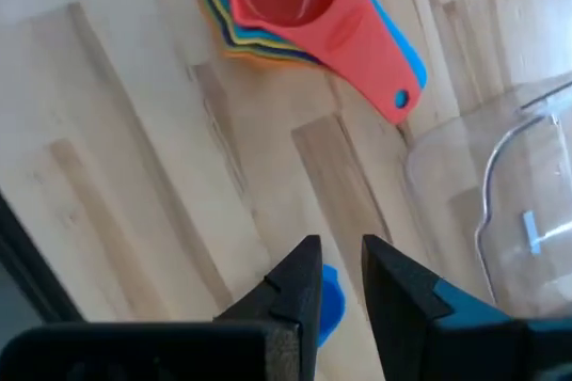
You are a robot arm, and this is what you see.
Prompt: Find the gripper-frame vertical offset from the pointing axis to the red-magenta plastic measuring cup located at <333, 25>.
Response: 2.9 inches up

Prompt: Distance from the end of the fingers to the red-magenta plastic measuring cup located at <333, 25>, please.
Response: 4.7 inches

